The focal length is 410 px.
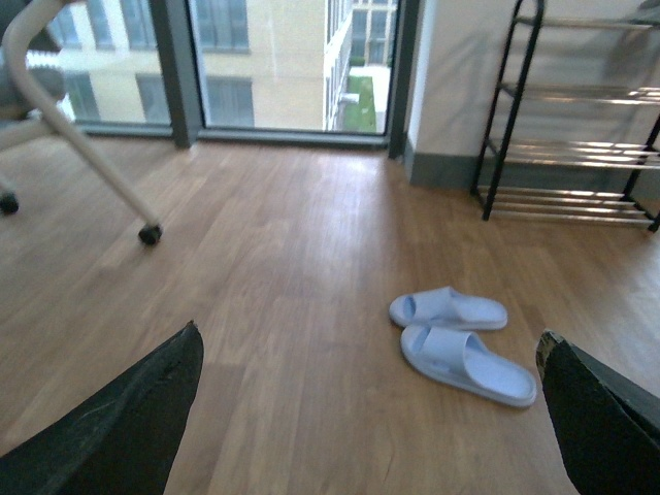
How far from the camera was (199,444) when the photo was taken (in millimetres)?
611

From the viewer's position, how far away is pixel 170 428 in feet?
0.28

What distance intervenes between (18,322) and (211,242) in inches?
17.49

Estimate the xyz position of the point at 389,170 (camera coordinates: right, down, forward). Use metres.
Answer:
(0.227, -0.316, 1.569)

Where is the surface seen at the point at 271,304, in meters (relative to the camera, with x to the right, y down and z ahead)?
(-0.123, 0.109, 0.876)

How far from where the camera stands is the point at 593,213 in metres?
1.27

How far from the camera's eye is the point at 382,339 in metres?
0.79

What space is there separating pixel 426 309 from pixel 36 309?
800 millimetres

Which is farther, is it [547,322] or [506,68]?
[506,68]

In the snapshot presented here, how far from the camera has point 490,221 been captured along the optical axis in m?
1.22

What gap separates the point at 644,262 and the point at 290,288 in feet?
2.94

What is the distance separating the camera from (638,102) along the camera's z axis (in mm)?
1179

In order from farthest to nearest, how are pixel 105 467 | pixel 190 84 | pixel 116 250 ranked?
pixel 190 84 > pixel 116 250 > pixel 105 467

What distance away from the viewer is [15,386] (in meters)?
0.69

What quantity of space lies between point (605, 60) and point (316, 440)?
1.27 metres

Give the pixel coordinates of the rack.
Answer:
(576, 93)

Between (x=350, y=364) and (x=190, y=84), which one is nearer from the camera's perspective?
(x=350, y=364)

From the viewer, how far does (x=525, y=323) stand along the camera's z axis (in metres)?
0.83
